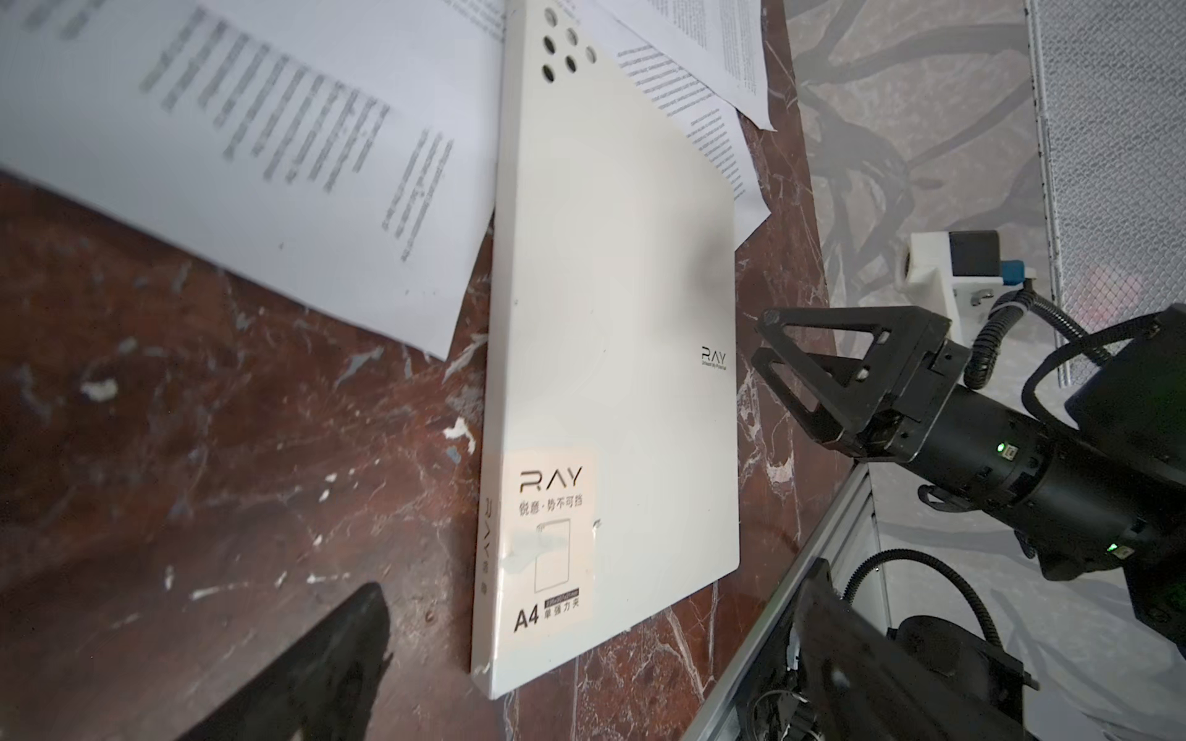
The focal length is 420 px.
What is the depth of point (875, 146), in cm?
51.6
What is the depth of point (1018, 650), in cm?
53.5
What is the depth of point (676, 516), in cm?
26.9
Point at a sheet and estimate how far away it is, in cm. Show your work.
Position in the image: (302, 178)
Edges: (192, 251), (278, 48)
Span in the image = √((278 − 192)² + (251 − 48)²) = 220 px
Actual span ≈ 7.5 cm
Distance = focal length × actual span ÷ span in the image = 420 × 7.5 ÷ 220 = 14.3 cm
